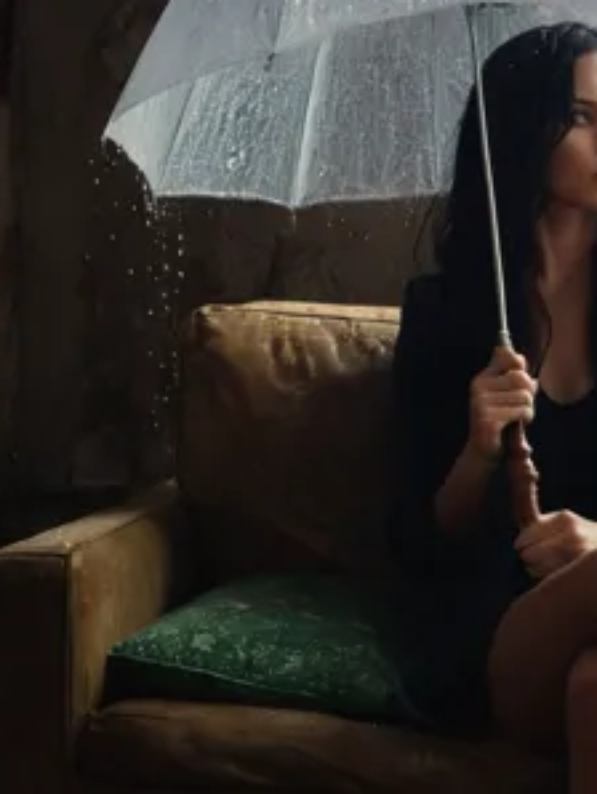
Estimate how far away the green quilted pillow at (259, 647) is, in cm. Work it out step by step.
Edges: (111, 647), (402, 668)
Physical span ~ 36.3 cm
Span in the image = sqrt((402 - 111)**2 + (668 - 647)**2) = 292 px
Focal length ~ 2040 px
Depth = focal length * physical span / span in the image = 2040 * 36.3 / 292 = 253.6 cm
